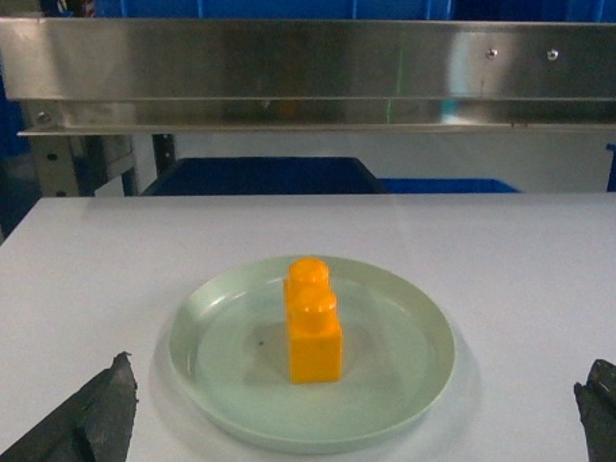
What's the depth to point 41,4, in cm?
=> 56.5 cm
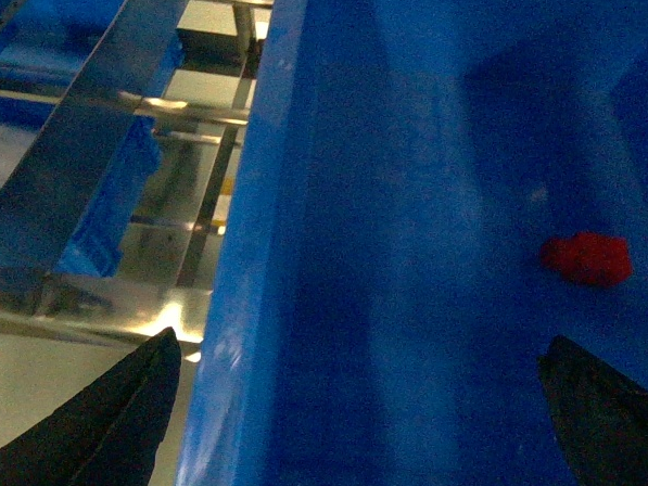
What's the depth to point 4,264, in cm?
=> 28.5 cm
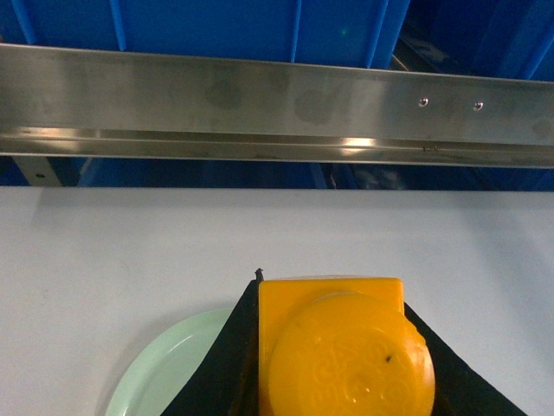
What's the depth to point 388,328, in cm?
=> 6.2 cm
